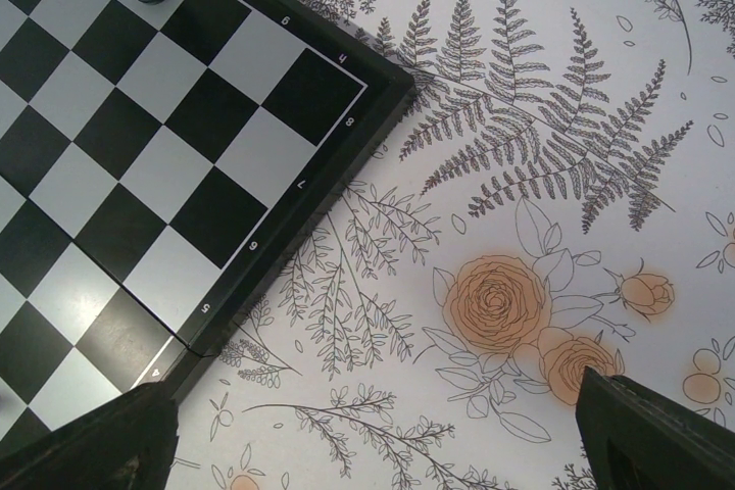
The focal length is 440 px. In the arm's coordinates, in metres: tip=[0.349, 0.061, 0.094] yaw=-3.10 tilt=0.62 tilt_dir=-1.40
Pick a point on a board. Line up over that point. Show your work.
Board: at (162, 128)
Going straight down, the gripper lands at: (407, 367)
Offset right in the picture ~ -0.104 m
Offset up in the picture ~ 0.101 m
Picture right, in the arm's axes = (cos(yaw), sin(yaw)) = (cos(-3.10), sin(-3.10)) = (-0.999, -0.042)
Picture up, in the arm's axes = (-sin(yaw), cos(yaw)) = (0.042, -0.999)
Move = offset right * picture right + offset up * picture up = -0.104 * (-0.999, -0.042) + 0.101 * (0.042, -0.999) = (0.108, -0.097) m
Target = tip + move = (0.349, 0.061) + (0.108, -0.097) = (0.457, -0.036) m
Distance to move = sqrt(0.108**2 + (-0.097)**2) = 0.145 m
Lined up before the move (within 0.02 m)? 0.145 >= 0.02, so no
